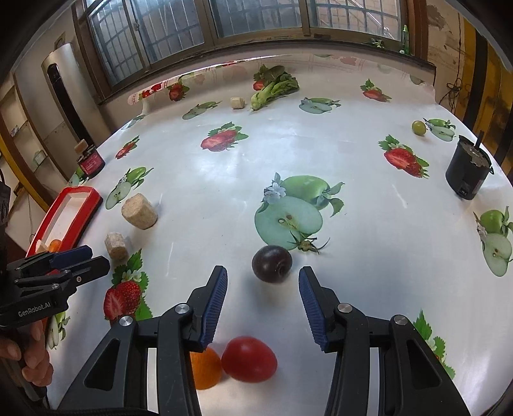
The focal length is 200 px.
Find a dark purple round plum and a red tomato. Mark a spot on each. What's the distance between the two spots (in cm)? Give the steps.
Dark purple round plum: pixel (272, 263), depth ≈ 13.3 cm
Red tomato: pixel (249, 359), depth ≈ 9.2 cm
Offset across the image ≈ 5.2 cm
Depth offset = 13.3 - 9.2 = 4.1 cm
Distance = √(offset across the image² + depth offset²) = √(5.2² + 4.1²) = 6.6 cm
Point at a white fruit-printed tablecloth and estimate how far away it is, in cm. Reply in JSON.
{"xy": [321, 153], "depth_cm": 22.6}
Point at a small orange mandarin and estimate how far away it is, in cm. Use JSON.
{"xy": [205, 368], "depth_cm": 9.1}
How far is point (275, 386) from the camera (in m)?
0.098
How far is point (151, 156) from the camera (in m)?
0.297
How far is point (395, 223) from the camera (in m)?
0.155
